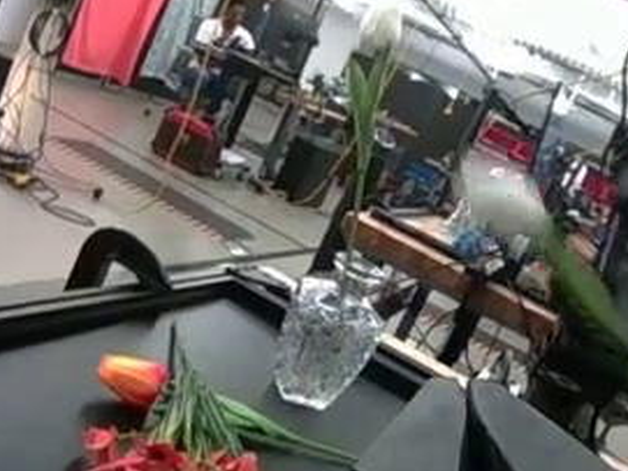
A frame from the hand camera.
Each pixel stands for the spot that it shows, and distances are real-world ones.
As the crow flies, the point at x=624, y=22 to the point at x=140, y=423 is 199.1 in.
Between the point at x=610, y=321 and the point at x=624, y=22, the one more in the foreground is the point at x=610, y=321.
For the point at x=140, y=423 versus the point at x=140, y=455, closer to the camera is the point at x=140, y=455.
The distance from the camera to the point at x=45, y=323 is 22.5 in.
